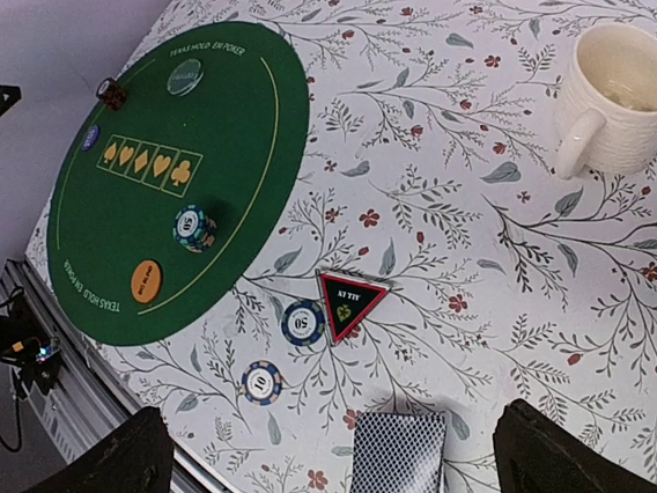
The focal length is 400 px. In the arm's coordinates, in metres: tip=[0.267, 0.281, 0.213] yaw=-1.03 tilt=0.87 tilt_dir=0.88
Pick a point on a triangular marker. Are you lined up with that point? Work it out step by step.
Triangular marker: at (351, 297)
Spot straight below the gripper: (433, 388)
Offset right in the picture ~ -0.062 m
Offset up in the picture ~ 0.076 m
Picture right, in the arm's axes = (cos(yaw), sin(yaw)) = (cos(-1.03), sin(-1.03)) = (0.515, -0.857)
Picture up, in the arm's axes = (-sin(yaw), cos(yaw)) = (0.857, 0.515)
Move = offset right * picture right + offset up * picture up = -0.062 * (0.515, -0.857) + 0.076 * (0.857, 0.515) = (0.033, 0.092) m
Goal = tip + move = (0.267, 0.281) + (0.033, 0.092) = (0.300, 0.373) m
Length of the move = sqrt(0.033**2 + 0.092**2) = 0.098 m
Lined up (within 0.02 m)? 0.098 >= 0.02, so no
